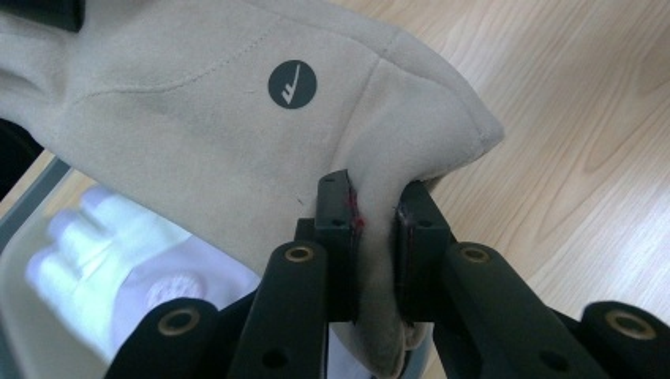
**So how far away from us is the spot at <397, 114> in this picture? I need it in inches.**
Approximately 4.2 in

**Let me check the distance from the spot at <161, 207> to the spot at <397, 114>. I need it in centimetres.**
Approximately 8.8 cm

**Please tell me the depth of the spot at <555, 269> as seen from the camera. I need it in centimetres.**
Approximately 19.2 cm

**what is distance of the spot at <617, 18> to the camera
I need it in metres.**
Approximately 0.226 m

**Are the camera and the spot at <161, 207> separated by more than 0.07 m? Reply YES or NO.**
YES

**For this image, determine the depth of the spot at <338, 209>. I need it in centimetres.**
Approximately 8.4 cm

